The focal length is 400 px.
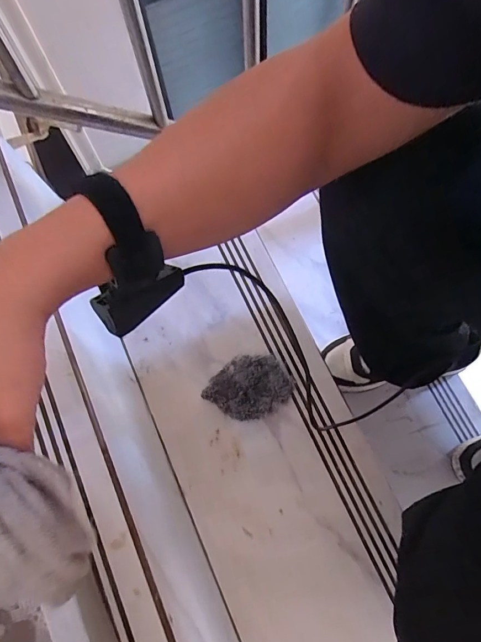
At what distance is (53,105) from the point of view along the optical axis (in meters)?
0.50

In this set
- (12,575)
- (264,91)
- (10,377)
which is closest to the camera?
(12,575)

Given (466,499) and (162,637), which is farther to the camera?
(466,499)

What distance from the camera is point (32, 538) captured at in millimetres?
201

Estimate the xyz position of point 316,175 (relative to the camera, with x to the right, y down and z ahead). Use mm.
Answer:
(56, -101, 312)

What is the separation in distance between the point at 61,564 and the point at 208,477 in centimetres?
34.3

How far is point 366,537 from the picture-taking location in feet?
1.58

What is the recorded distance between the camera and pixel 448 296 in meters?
0.55

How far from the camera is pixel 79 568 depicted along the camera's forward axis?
8.08 inches

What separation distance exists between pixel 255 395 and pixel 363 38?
402 mm

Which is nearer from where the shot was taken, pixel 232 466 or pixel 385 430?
pixel 232 466

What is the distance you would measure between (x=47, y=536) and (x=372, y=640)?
45.8 cm

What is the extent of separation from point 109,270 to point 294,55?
178mm

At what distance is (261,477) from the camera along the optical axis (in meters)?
0.53

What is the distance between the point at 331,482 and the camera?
51.8 centimetres

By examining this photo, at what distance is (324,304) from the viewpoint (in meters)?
0.82

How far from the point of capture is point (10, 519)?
0.20m

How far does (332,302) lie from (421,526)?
51.1cm

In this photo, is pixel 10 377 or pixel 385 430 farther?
pixel 385 430

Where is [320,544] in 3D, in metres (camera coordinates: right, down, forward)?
(0.107, 0.300, 0.483)

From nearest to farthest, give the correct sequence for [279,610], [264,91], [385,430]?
[264,91]
[279,610]
[385,430]

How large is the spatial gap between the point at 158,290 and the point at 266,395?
0.958ft

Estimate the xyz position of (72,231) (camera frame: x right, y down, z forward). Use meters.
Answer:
(-0.095, -0.047, 0.242)
